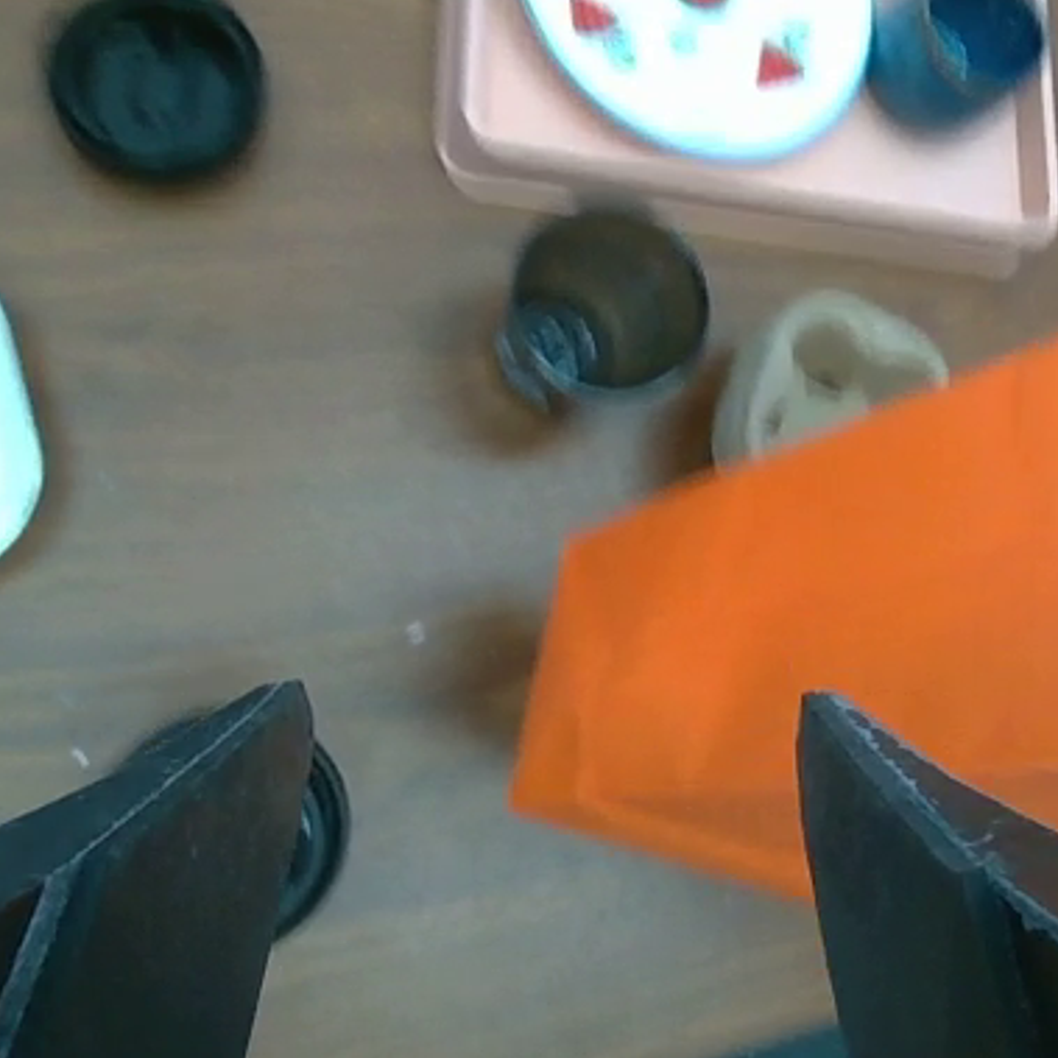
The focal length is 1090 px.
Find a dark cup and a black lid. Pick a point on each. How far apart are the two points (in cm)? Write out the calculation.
Dark cup: at (961, 40), depth ≈ 58.4 cm
Black lid: at (154, 68), depth ≈ 47.7 cm
Difference in the image plane ≈ 39.6 cm
Depth difference = 58.4 − 47.7 = 10.7 cm
Total distance = √(difference in the image plane² + depth difference²) = √(39.6² + 10.7²) = 41.0 cm
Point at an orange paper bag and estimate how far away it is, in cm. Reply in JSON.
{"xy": [997, 559], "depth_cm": 24.5}
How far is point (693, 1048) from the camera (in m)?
0.534
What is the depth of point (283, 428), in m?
0.500
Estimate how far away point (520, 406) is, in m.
0.538
